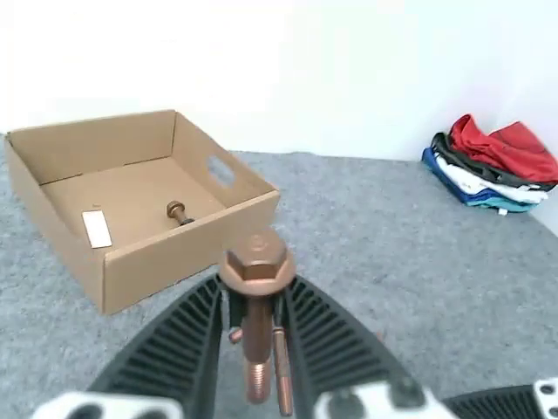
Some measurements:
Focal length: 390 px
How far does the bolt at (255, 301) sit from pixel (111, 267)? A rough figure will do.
Looks like 21 cm.
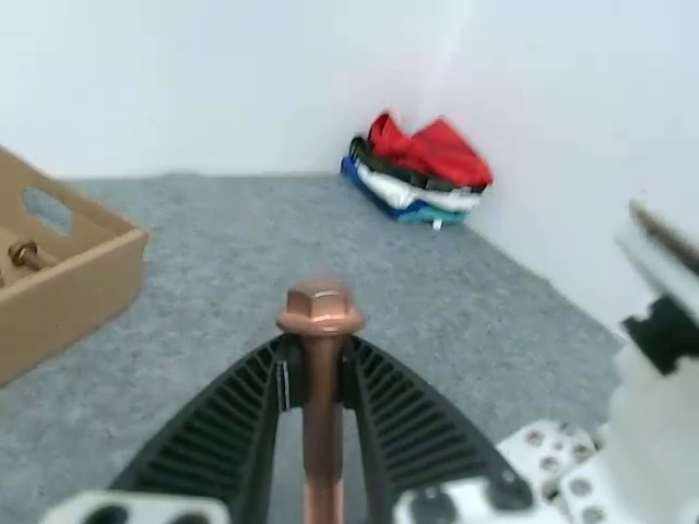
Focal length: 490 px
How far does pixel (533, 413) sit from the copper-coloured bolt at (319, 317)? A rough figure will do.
Looks like 40 cm.
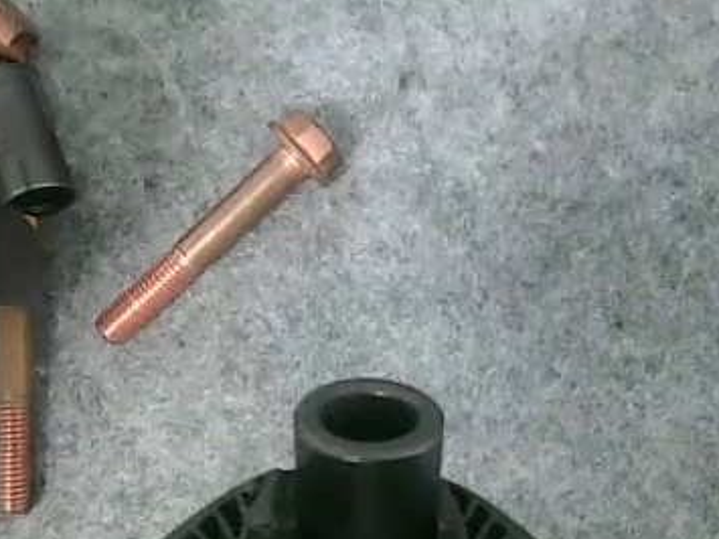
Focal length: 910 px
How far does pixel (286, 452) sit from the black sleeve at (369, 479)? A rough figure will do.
Looks like 12 cm.
